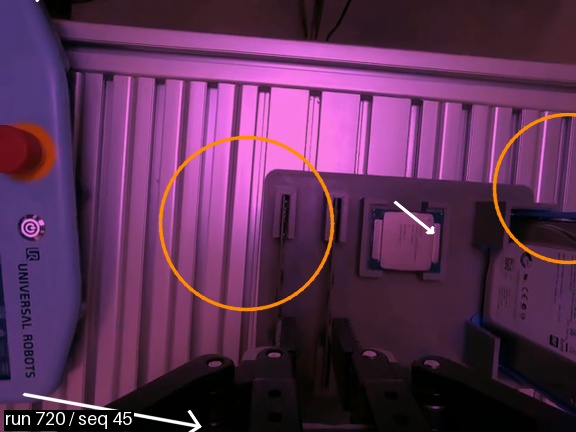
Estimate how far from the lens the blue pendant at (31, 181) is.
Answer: 23.0 centimetres
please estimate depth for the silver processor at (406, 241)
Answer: 25.6 centimetres
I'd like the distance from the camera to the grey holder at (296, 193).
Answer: 24.3 centimetres
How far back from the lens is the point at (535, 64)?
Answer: 27.3 centimetres
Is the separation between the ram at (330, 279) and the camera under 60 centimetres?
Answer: Yes
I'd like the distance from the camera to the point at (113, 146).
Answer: 27.1 centimetres
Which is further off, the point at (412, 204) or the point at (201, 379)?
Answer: The point at (412, 204)
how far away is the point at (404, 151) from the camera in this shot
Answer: 27.5 centimetres
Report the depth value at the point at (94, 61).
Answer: 26.9 centimetres
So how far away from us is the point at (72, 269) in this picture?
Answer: 23.9 centimetres
